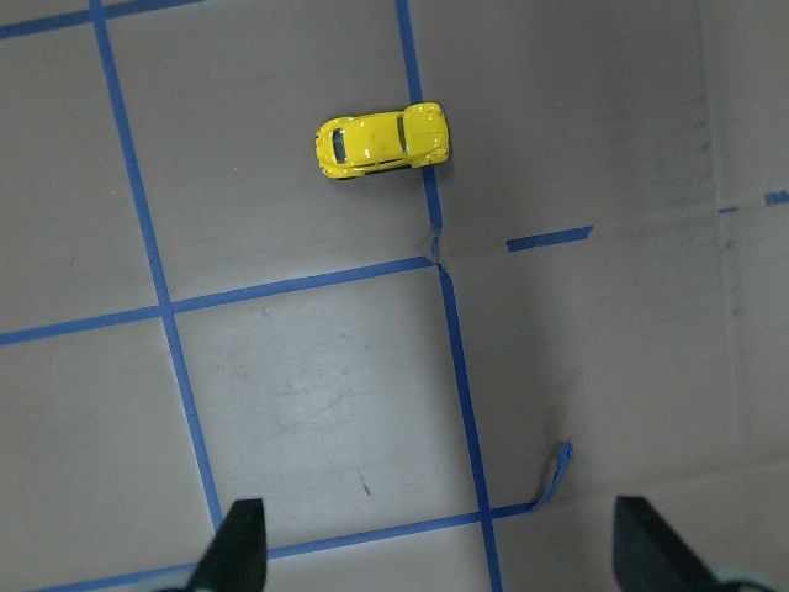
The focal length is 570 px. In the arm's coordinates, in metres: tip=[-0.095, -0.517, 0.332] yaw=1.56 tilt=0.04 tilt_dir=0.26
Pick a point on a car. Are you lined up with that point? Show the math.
Car: at (376, 142)
Where the gripper would land: (407, 307)
Error right in the picture: about -0.024 m
Error up in the picture: about 0.135 m
Picture right, in the arm's axes = (cos(yaw), sin(yaw)) = (cos(1.56), sin(1.56)) = (0.011, 1.000)
Picture up, in the arm's axes = (-sin(yaw), cos(yaw)) = (-1.000, 0.011)
Move = error right * picture right + error up * picture up = -0.024 * (0.011, 1.000) + 0.135 * (-1.000, 0.011) = (-0.135, -0.023) m
New position = tip + move = (-0.095, -0.517) + (-0.135, -0.023) = (-0.230, -0.540) m
Distance to move = sqrt((-0.135)^2 + (-0.023)^2) = 0.137 m
Lined up (within 0.02 m)? 0.137 >= 0.02, so no
